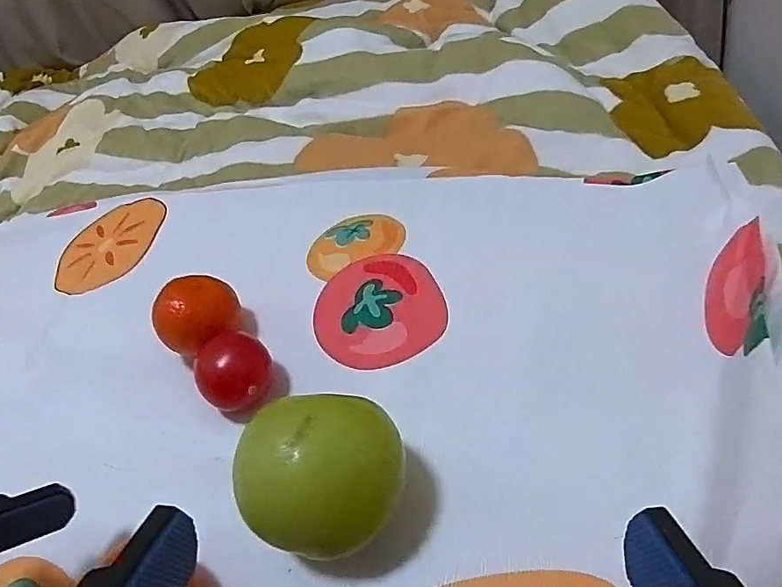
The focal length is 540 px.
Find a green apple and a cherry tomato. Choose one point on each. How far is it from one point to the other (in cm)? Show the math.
Green apple: pixel (318, 466), depth ≈ 14.1 cm
Cherry tomato: pixel (235, 362), depth ≈ 19.6 cm
Offset across the image ≈ 4.9 cm
Depth offset = 19.6 - 14.1 = 5.5 cm
Total distance = √(offset across the image² + depth offset²) = √(4.9² + 5.5²) = 7.4 cm
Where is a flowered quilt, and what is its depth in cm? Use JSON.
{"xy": [552, 68], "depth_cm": 61.0}
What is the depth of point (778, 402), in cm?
12.9
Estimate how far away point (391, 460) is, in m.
0.15
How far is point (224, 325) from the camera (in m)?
0.22
